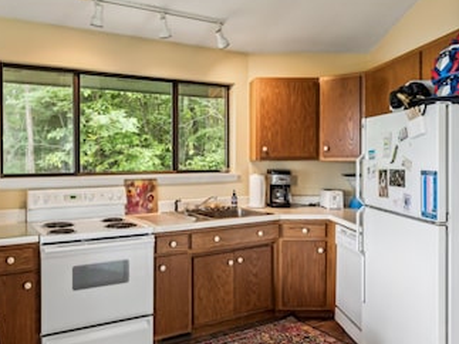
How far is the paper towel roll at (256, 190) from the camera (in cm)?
378.5
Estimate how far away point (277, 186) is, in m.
3.834
